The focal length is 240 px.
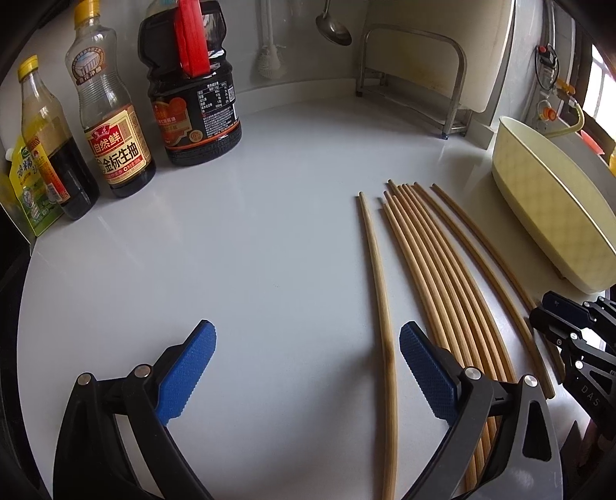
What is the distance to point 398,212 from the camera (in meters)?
0.182

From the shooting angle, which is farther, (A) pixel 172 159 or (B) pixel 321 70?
(B) pixel 321 70

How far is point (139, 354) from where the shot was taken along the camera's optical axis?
116 millimetres

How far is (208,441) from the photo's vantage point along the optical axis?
0.296 feet

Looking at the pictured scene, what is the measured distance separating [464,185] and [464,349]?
19.5cm

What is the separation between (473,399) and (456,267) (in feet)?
0.398

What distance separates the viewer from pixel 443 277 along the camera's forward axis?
146 mm

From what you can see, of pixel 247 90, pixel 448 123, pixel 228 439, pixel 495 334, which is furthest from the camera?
pixel 247 90

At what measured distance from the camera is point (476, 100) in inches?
8.44

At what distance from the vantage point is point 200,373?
0.091 meters

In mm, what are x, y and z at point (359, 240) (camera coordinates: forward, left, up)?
(170, -37, 12)

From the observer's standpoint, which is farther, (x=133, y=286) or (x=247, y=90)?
(x=247, y=90)

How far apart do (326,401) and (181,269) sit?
13.1cm

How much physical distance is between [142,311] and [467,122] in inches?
19.81

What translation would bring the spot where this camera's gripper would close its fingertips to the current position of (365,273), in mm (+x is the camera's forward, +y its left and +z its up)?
(23, -39, 24)

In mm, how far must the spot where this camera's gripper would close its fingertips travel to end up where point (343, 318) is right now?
22

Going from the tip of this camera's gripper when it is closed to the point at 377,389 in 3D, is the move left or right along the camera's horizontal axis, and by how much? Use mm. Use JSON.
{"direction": "right", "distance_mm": 38}

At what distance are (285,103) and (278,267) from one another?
34.0cm

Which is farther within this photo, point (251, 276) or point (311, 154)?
point (311, 154)

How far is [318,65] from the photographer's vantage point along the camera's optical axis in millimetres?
324

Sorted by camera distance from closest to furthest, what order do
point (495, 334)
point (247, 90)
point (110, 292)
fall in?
point (495, 334) → point (110, 292) → point (247, 90)

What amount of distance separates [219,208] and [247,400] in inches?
6.02

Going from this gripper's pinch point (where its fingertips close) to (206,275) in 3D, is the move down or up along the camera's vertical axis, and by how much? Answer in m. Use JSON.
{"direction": "up", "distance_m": 0.022}

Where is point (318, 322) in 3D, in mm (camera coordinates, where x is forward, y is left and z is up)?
(134, -6, -38)

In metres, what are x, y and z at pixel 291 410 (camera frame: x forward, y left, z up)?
(0.104, 0.009, -0.080)

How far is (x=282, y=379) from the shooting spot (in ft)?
0.375

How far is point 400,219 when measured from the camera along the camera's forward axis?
177 millimetres
